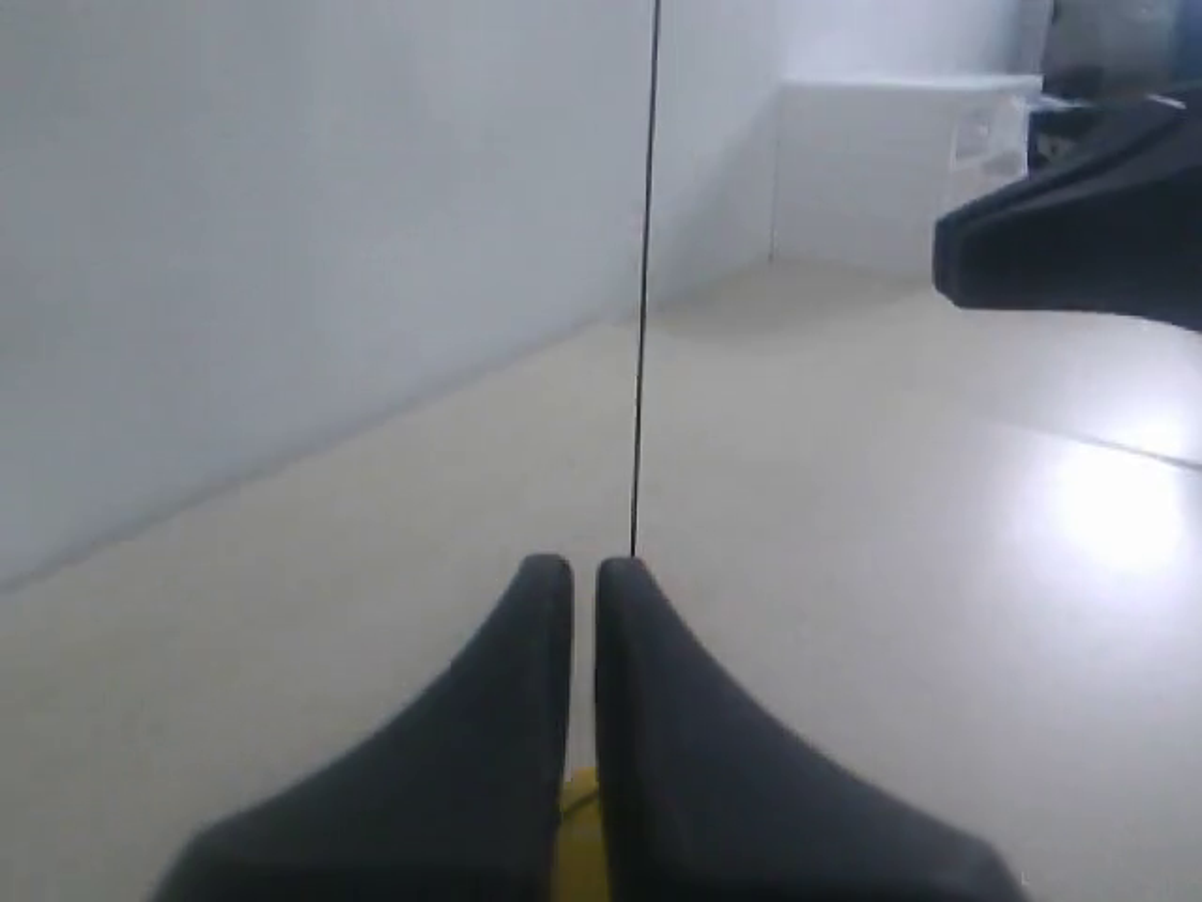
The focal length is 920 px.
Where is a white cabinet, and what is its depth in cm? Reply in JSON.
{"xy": [883, 170], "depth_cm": 112.1}
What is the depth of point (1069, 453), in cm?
71.2
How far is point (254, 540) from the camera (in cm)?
62.5
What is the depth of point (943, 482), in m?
0.677
